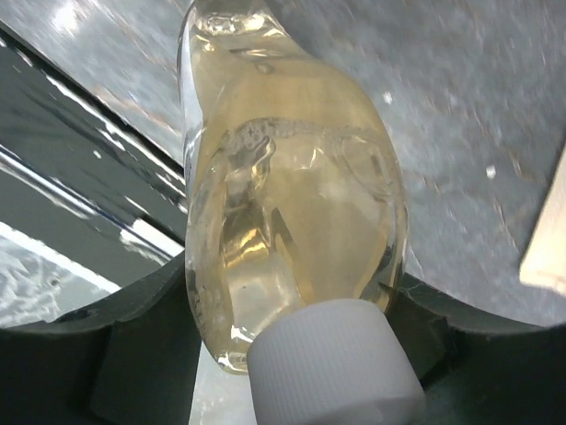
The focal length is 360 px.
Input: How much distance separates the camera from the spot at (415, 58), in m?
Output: Depth: 0.200m.
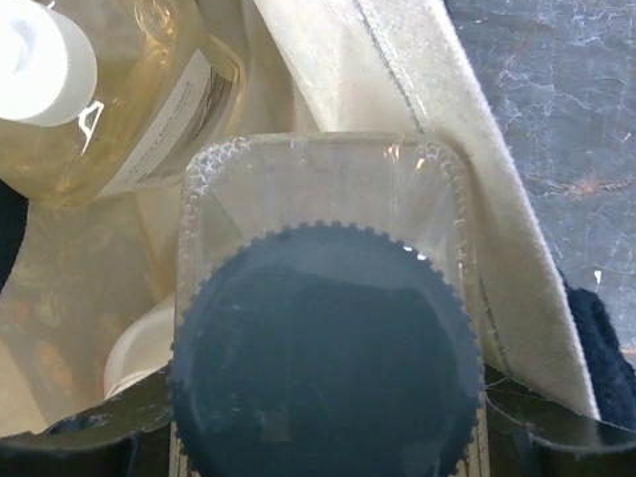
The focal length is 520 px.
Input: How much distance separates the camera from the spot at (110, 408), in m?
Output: Depth: 0.082m.
